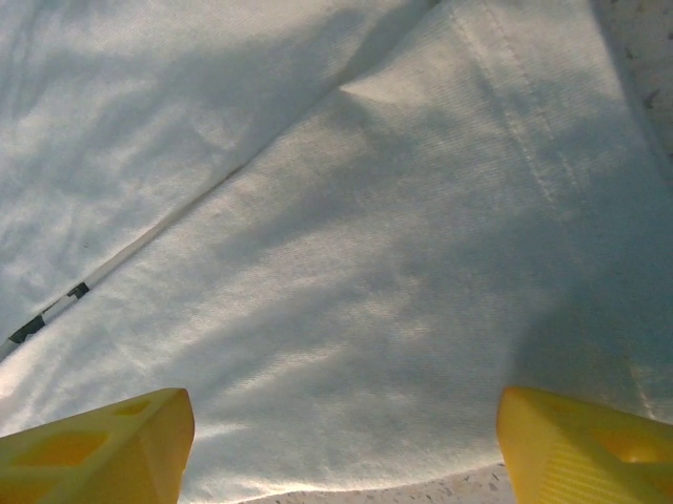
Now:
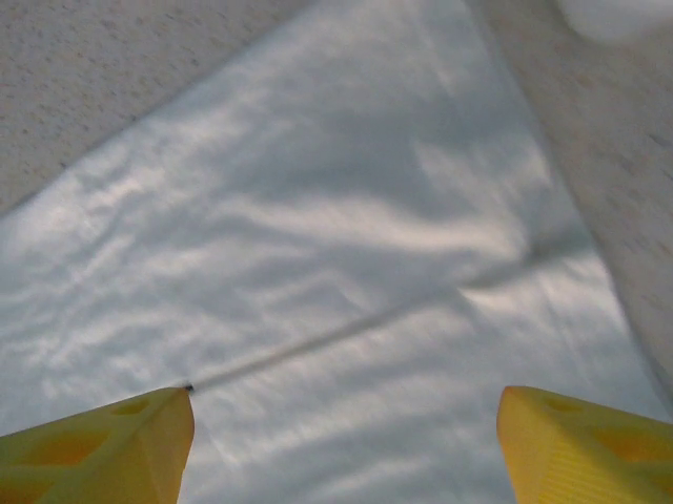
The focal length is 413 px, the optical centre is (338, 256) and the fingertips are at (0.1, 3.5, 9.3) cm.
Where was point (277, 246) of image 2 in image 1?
[113, 82]
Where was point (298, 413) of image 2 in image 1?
[185, 301]
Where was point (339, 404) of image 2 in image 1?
[225, 285]
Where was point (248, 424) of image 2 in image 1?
[143, 323]
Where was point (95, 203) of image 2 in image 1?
out of view
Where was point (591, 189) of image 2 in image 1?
out of view
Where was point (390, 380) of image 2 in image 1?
[276, 245]
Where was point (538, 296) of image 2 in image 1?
[460, 62]
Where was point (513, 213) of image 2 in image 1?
out of view
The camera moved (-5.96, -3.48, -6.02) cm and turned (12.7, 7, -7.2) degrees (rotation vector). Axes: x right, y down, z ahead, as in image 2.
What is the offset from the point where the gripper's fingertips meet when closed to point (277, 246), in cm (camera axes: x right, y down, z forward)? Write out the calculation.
Same point in image 1: (113, 82)
Lens distortion: small
Corrected for the turn = (113, 82) rotated by (-12.7, -7, 7.2) degrees = (82, 144)
Disparity in x = 82 - 277 = -195 px
Pixels from centre = 82 - 338 = -256 px
Depth = (focal length × move right - pixels from centre × move ahead) / disparity = (413 × (-5.96) - (-256) × (-6.02)) / (-195) = (-2461.48 - 1541.12) / (-195) = -4002.6 / (-195) = 20.5 cm
Right of the camera = (x - centre x) × depth / focal length = (277 - 338) × 20.5 / 413 = -3.0 cm
Down from the camera = (y - centre y) × depth / focal length = (246 - 256) × 20.5 / 413 = -0.5 cm
From the fingertips = (right, down, depth) - fingertips = (-3.0, -0.5, 20.5) - (0.1, 3.5, 9.3) = (-3.1, -4.0, 11.2) cm
Would closing now pinch that exact spot? no
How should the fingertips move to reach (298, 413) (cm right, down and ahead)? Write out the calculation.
Same point in image 1: (185, 301)
Lens distortion: small
Corrected for the turn = (185, 301) rotated by (-12.7, -7, 7.2) degrees = (104, 377)
Disparity in x = 104 - 298 = -194 px
Pixels from centre = 104 - 338 = -234 px
Depth = (focal length × move right - pixels from centre × move ahead) / disparity = (413 × (-5.96) - (-234) × (-6.02)) / (-194) = (-2461.48 - 1408.68) / (-194) = -3870.16 / (-194) = 19.9 cm
Right of the camera = (x - centre x) × depth / focal length = (298 - 338) × 19.9 / 413 = -1.9 cm
Down from the camera = (y - centre y) × depth / focal length = (413 - 256) × 19.9 / 413 = 7.6 cm
From the fingertips = (right, down, depth) - fingertips = (-1.9, 7.6, 19.9) - (0.1, 3.5, 9.3) = (-2.0, 4.1, 10.6) cm
Would closing now pinch that exact spot? no
